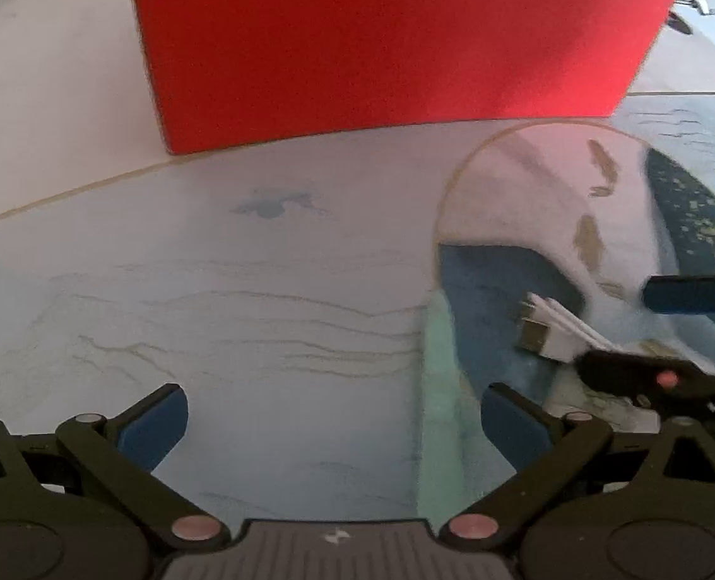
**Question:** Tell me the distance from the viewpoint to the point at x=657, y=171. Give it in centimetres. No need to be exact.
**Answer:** about 25 centimetres

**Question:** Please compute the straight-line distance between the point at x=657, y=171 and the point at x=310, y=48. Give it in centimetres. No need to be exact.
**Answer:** about 23 centimetres

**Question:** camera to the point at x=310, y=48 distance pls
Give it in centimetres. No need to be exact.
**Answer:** about 18 centimetres

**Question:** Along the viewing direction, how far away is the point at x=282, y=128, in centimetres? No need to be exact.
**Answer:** about 22 centimetres

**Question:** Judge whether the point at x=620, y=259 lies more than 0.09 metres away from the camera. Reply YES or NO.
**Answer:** YES

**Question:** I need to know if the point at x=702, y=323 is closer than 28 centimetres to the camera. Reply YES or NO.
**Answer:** YES

